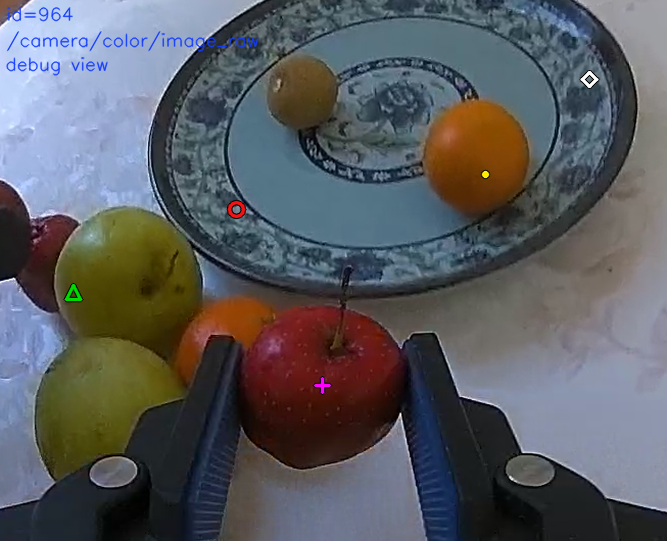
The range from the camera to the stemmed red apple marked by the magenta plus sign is ten centimetres.
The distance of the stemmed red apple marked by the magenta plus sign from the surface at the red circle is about twelve centimetres.
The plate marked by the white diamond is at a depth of twenty-one centimetres.
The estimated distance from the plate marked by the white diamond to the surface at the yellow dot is seven centimetres.
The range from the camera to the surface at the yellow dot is seventeen centimetres.
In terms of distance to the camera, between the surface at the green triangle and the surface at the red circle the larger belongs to the surface at the red circle.
